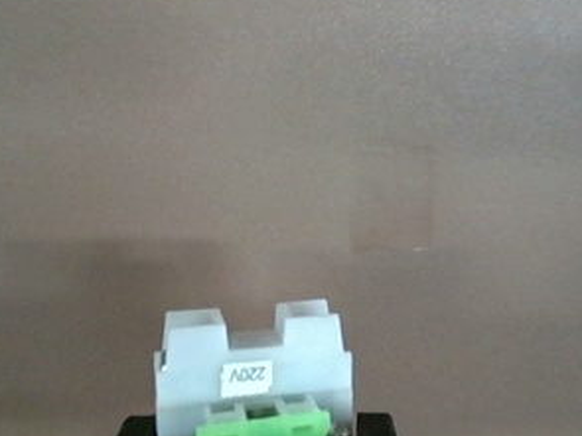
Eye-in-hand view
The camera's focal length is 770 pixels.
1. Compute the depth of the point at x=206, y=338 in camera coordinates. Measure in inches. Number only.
5.8
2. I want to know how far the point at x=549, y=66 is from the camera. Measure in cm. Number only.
21.0
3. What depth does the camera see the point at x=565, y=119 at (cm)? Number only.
21.5
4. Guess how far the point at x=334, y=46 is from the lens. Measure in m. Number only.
0.199
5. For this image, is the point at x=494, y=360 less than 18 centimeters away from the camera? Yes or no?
No
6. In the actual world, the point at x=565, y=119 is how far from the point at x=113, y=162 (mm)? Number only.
126
